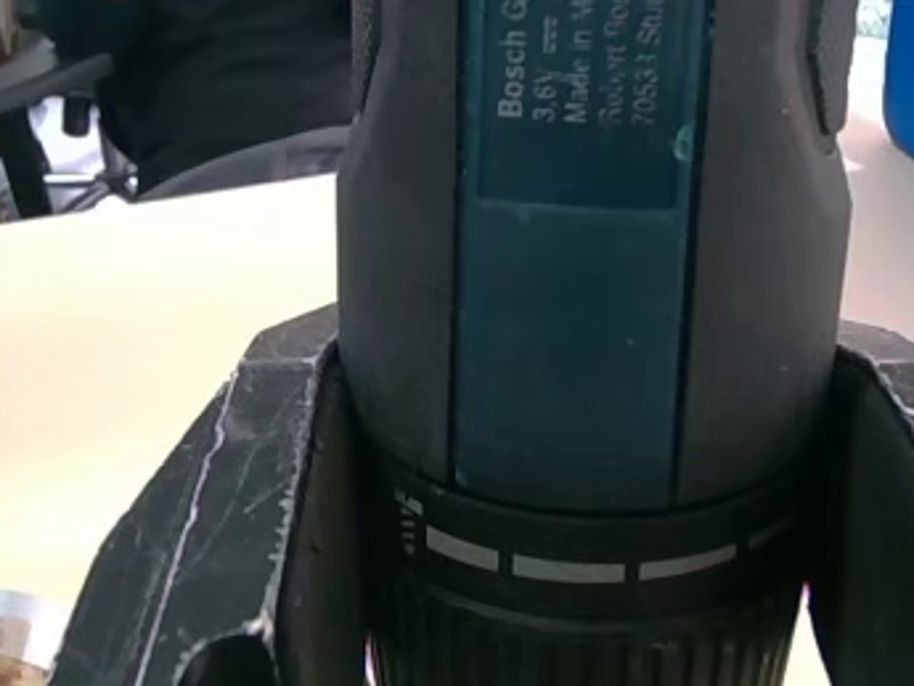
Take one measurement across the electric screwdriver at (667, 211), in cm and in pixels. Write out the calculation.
Real size ~ 3.4 cm
Endpoints: (340, 206), (846, 215)
Size in pixels = sqrt((846 - 340)**2 + (215 - 206)**2) = 506 px
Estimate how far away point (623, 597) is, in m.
0.07
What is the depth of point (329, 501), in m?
0.07
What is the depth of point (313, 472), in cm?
6.6
